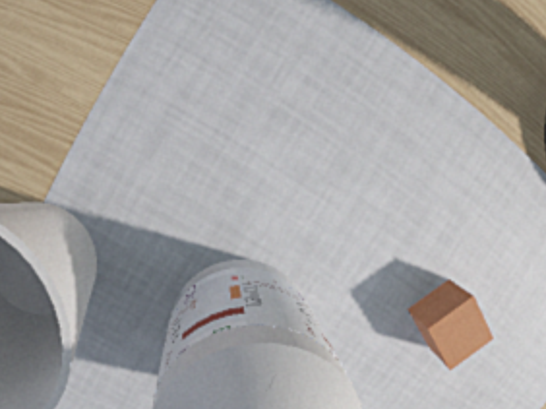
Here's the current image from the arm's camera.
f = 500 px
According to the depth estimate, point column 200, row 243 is 9.1 in from the camera.
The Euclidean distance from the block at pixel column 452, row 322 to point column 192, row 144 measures 5.8 in.
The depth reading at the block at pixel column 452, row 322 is 8.8 in.
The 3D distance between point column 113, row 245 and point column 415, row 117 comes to 6.2 in.
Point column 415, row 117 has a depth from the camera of 9.3 in.
